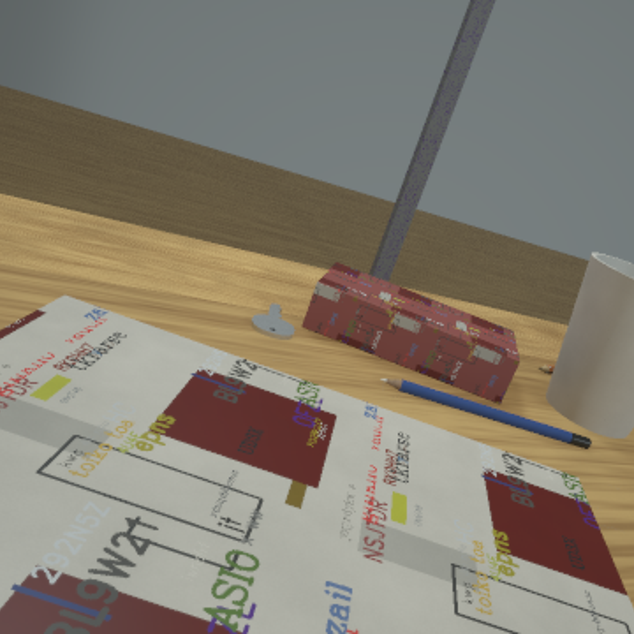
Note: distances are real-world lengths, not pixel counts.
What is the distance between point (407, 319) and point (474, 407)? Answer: 2.8 in
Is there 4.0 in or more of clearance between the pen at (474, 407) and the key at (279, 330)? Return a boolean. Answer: False
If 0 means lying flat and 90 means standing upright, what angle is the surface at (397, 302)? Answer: 1 deg
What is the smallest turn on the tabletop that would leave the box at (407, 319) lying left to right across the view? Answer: 13 deg
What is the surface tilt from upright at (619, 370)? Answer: 7 deg
